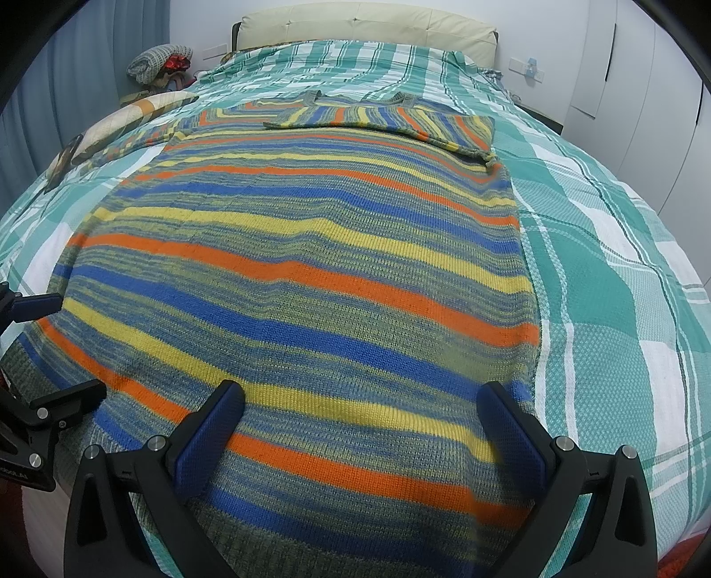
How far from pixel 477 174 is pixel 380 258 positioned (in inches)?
6.26

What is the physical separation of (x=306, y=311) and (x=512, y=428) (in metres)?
0.08

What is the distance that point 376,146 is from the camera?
19.5 centimetres

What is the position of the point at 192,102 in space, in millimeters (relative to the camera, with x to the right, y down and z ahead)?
(-481, -582, 512)

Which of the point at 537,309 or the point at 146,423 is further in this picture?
the point at 537,309

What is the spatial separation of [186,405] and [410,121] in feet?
1.06

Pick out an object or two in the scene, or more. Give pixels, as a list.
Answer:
- cream headboard [365,26]

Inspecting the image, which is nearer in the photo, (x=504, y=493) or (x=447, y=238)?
(x=504, y=493)

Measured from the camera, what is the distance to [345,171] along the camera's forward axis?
0.525ft

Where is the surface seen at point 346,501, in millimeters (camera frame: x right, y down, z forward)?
(-4, 60, 66)

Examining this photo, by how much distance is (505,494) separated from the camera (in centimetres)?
6.5

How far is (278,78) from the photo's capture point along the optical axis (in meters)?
0.77

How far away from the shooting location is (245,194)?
0.471 feet

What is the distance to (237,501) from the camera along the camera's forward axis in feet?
0.20

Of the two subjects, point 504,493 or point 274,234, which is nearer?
point 504,493

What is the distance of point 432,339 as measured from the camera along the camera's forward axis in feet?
0.32

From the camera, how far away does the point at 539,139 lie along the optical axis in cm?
32.2

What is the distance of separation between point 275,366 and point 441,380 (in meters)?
0.06
